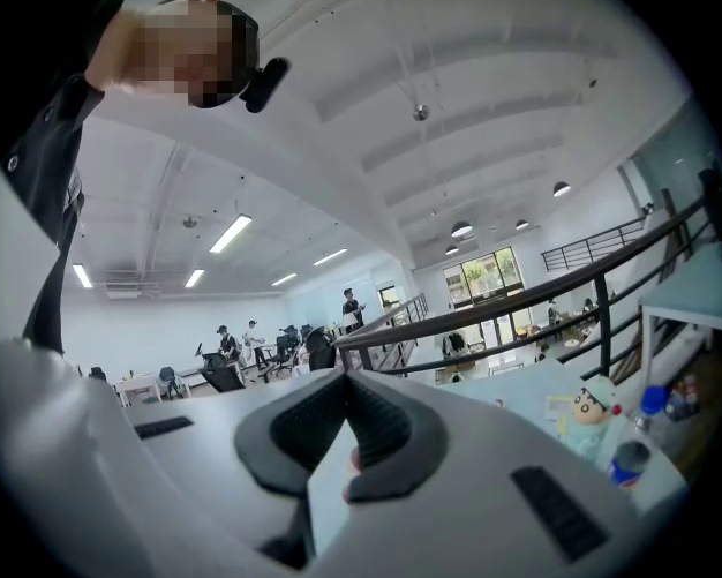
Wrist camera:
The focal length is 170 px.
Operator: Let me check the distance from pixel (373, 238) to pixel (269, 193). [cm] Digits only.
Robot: 223
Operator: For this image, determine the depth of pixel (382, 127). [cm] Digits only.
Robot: 226
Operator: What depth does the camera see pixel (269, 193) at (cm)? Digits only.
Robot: 287
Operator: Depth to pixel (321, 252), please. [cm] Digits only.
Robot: 613
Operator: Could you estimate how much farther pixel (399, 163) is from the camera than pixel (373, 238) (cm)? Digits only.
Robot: 42
